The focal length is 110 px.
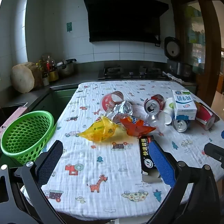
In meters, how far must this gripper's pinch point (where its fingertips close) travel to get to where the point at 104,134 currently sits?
0.142

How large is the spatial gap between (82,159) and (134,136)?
15.8 cm

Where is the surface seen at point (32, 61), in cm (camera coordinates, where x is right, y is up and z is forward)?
(-84.3, 54.3, 80.9)

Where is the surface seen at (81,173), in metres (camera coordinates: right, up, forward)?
(-0.068, -0.140, 0.205)

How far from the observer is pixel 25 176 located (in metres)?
0.044

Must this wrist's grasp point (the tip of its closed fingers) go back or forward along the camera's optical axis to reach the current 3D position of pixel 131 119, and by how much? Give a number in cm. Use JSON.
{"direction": "forward", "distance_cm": 12.2}

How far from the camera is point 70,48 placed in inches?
42.93

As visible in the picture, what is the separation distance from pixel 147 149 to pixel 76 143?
195mm

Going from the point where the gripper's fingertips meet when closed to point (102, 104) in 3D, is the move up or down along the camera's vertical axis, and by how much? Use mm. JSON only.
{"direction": "up", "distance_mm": 61}

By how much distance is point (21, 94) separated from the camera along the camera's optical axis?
29.46 inches

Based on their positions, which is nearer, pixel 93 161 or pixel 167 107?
pixel 93 161

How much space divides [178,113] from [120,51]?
1.208 meters

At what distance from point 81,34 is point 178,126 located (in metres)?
1.359

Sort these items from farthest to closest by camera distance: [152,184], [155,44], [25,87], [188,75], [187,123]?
1. [155,44]
2. [188,75]
3. [25,87]
4. [187,123]
5. [152,184]

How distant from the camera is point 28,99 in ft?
2.085

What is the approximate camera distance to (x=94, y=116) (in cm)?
39.8

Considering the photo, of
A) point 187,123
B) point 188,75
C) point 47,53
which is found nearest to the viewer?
point 187,123

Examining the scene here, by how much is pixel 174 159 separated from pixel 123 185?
0.521 ft

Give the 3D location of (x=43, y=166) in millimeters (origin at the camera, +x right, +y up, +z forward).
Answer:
(-52, -42, 61)

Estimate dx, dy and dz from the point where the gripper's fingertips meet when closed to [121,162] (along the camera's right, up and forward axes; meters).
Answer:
(0.031, -0.085, 0.102)

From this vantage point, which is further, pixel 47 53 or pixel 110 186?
pixel 47 53

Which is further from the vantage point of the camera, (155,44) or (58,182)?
(155,44)

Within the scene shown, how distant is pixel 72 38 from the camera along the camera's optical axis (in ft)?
3.352

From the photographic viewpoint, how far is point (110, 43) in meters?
1.116

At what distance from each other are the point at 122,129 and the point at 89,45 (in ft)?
3.963

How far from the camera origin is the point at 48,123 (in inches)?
16.52

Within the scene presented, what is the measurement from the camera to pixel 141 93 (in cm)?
56.3
